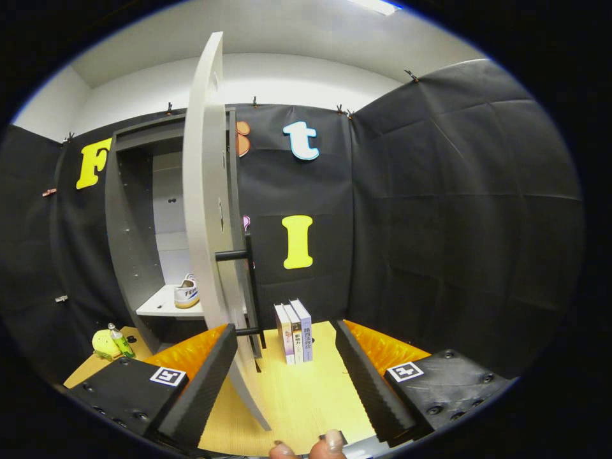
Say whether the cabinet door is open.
Yes, the cabinet door is open.

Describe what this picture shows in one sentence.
A fisheye view shows a gripper with orange-tipped jaws in front of an open grey cabinet holding a shoe, with books on a wooden surface and colourful letters on black curtains behind.

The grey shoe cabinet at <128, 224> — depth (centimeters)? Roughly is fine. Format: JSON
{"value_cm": 48}

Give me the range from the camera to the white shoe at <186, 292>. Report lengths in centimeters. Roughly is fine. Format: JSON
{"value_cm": 51}

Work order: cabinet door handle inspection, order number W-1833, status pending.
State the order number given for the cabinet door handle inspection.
The order number is W-1833.

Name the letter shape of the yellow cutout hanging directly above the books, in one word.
I

